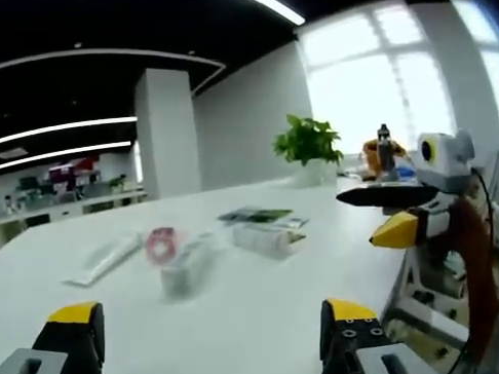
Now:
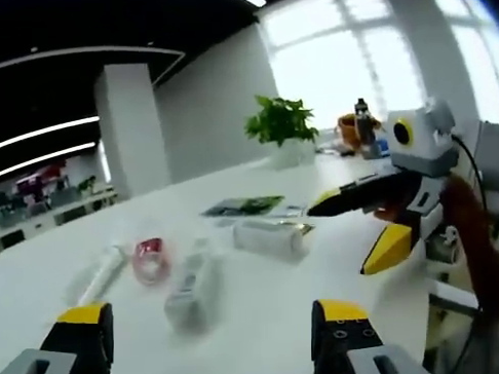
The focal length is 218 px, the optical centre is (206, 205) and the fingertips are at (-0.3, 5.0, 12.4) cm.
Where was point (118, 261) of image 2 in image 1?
[133, 245]
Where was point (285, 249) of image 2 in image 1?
[272, 247]
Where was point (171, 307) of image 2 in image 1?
[165, 273]
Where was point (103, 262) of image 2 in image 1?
[120, 243]
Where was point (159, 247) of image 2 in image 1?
[170, 235]
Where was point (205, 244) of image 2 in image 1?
[209, 236]
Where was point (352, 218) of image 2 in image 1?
[344, 232]
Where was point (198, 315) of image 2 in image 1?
[185, 283]
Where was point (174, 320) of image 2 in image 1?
[165, 282]
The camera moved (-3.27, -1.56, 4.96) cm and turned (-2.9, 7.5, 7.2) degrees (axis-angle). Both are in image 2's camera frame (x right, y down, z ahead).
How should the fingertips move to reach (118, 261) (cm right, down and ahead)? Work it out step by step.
In image 1: (133, 245)
Lens distortion: too large to triangulate
Depth by eye ~ 28.7 cm
Right of the camera ~ -12.7 cm
Down from the camera ~ 8.0 cm
From the fingertips = (right, down, depth) - fingertips = (-12.7, 8.0, 28.7) - (-0.3, 5.0, 12.4) = (-12.4, 3.0, 16.3) cm
Is that point where the fingertips would close? no
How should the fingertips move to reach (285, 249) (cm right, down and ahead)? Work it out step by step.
In image 1: (272, 247)
Lens distortion: small
Corrected for the turn = (272, 247) rotated by (2.9, -7.5, -7.2) degrees = (245, 228)
Parallax in x = 245 - 285 = -40 px
Pixels from centre = 245 - 206 = 39 px
Depth = (focal length * move right - pixels from centre * move ahead) / parallax = (218 * (-3.27) - 39 * 4.96) / (-40) = (-712.86 - 193.44) / (-40) = -906.3 / (-40) = 22.7 cm
Right of the camera ~ 8.7 cm
Down from the camera ~ 4.8 cm
From the fingertips = (right, down, depth) - fingertips = (8.7, 4.8, 22.7) - (-0.3, 5.0, 12.4) = (9.0, -0.2, 10.3) cm
Is that point where the fingertips would close? no
